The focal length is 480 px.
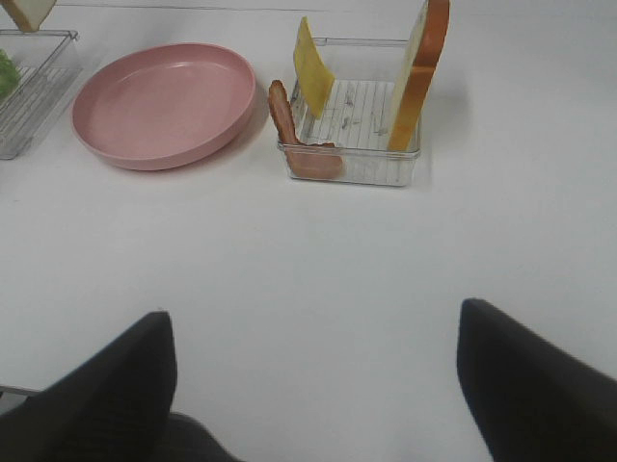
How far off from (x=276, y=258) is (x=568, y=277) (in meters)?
0.240

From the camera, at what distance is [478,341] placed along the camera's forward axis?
107 mm

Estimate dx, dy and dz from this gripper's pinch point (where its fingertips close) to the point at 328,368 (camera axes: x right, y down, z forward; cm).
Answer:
(1.4, 8.3, 23.6)

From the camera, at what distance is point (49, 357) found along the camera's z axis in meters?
0.377

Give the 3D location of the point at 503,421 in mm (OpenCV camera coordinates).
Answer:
(39, 42, 98)

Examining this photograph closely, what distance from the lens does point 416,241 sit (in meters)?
0.425

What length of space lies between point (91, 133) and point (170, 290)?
0.748 feet

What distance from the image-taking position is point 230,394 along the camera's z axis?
349 millimetres

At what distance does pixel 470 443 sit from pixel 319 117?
1.160 ft

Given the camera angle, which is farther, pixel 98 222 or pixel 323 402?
pixel 98 222

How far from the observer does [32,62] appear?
65.5cm

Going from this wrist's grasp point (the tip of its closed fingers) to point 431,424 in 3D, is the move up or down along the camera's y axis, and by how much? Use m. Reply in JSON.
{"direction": "down", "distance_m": 0.111}

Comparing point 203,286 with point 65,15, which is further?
point 65,15

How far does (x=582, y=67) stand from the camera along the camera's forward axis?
0.569 meters

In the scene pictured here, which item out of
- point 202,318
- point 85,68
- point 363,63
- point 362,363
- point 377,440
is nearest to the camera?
point 377,440

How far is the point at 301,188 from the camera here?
475 mm

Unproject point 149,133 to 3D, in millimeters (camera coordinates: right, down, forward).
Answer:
(-176, -89, 534)

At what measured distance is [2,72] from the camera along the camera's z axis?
0.603 m

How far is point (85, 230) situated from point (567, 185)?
1.491ft

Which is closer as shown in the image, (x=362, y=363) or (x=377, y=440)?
(x=377, y=440)

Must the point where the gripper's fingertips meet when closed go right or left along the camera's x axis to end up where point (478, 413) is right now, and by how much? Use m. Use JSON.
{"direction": "right", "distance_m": 0.038}

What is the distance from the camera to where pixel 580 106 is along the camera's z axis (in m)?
0.526

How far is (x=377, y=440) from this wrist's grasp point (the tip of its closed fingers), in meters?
0.239

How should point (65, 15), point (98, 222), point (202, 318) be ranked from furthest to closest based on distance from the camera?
point (65, 15) → point (98, 222) → point (202, 318)

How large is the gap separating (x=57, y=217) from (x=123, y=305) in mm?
135

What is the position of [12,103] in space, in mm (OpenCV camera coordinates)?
(-362, -134, 592)

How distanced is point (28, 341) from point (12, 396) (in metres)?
0.042
